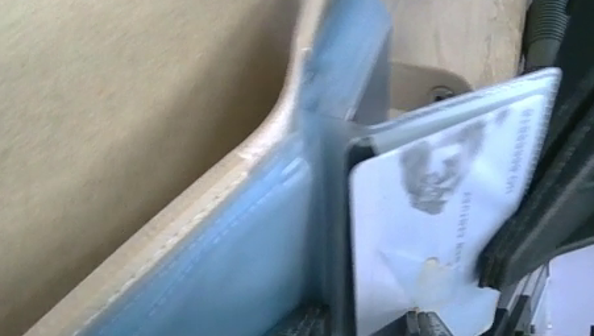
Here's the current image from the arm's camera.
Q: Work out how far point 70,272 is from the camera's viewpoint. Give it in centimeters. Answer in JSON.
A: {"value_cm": 11.7}
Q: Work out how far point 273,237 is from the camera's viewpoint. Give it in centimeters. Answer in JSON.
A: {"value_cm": 13.2}
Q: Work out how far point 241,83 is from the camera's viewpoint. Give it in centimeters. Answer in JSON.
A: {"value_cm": 16.6}
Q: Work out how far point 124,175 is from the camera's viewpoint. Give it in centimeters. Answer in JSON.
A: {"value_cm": 13.0}
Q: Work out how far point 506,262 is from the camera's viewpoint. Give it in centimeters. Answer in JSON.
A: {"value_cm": 14.4}
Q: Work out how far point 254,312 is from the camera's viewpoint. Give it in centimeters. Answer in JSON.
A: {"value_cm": 13.3}
